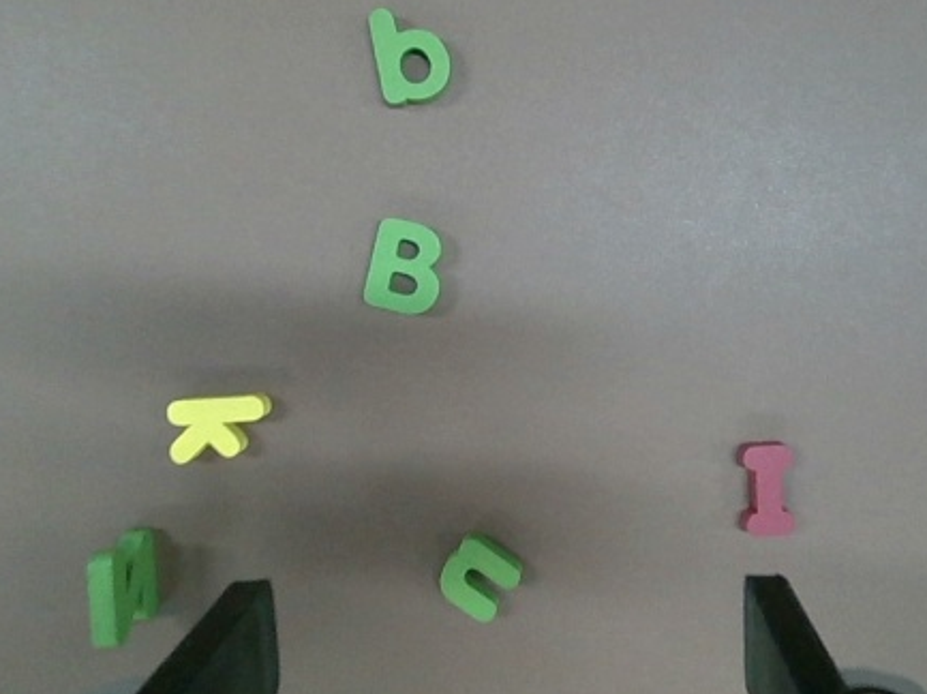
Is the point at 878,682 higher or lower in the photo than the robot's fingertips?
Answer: lower
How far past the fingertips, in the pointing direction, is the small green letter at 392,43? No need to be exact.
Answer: 5in
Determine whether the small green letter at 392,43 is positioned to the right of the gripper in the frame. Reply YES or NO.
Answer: NO
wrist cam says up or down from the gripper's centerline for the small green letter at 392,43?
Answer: up
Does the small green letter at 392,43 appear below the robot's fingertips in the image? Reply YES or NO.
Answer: NO
